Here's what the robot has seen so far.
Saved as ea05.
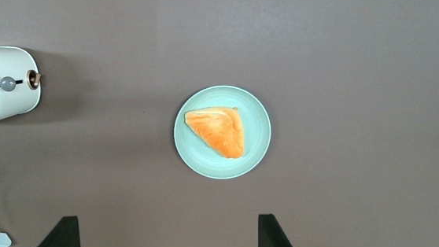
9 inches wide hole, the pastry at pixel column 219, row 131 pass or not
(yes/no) yes
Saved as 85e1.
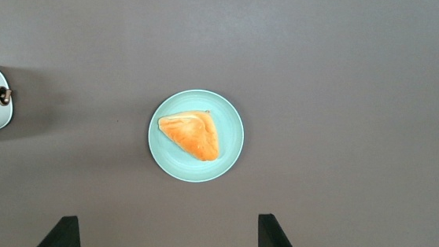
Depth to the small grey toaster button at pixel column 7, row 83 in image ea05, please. Estimated at 19.2 inches.
